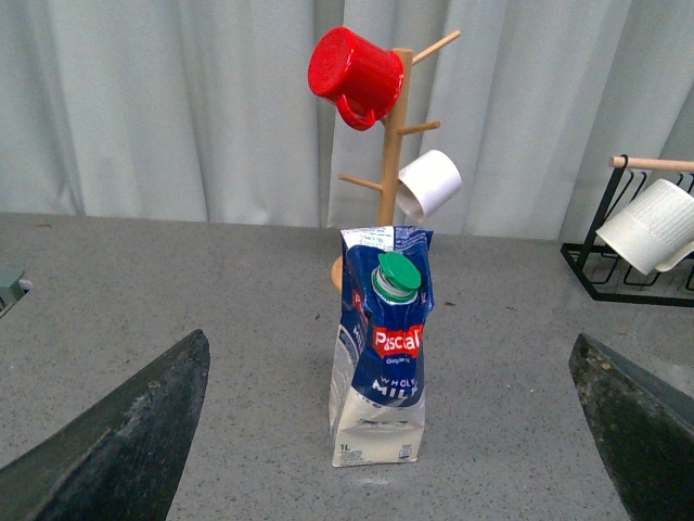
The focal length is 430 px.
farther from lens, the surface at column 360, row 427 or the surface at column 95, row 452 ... surface at column 360, row 427
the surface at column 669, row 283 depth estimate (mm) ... 632
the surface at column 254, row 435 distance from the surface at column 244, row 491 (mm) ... 51
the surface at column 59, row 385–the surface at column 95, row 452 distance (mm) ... 444
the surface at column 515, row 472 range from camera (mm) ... 375
